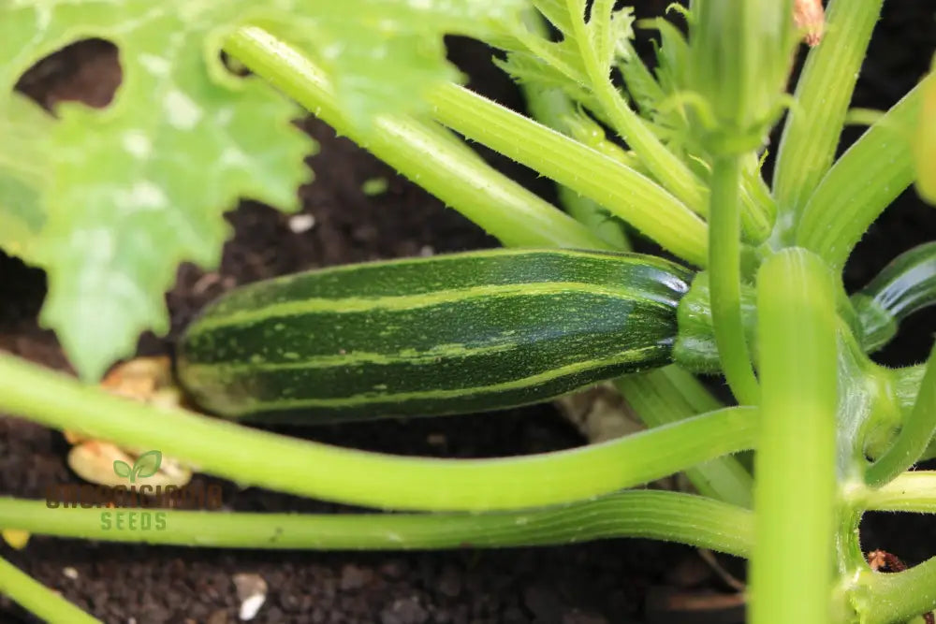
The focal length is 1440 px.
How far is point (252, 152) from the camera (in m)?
0.376
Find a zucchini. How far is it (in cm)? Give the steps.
Pixel: (431, 335)
Edges: (177, 365), (679, 301)
Size in the image = √((679 - 177)² + (365 - 301)²) = 506 px
Actual size ≈ 17.8 cm
Distance = focal length × actual size / size in the image = 1440 × 17.8 / 506 = 50.7 cm
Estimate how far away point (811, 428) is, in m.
0.366
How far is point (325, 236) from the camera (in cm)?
62.4
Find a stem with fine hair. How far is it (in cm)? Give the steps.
Pixel: (729, 279)
Edges: (720, 157), (740, 402)
Size in the image = √((740 - 720)² + (402 - 157)²) = 246 px
Actual size ≈ 6.8 cm
Distance = focal length × actual size / size in the image = 1440 × 6.8 / 246 = 39.8 cm
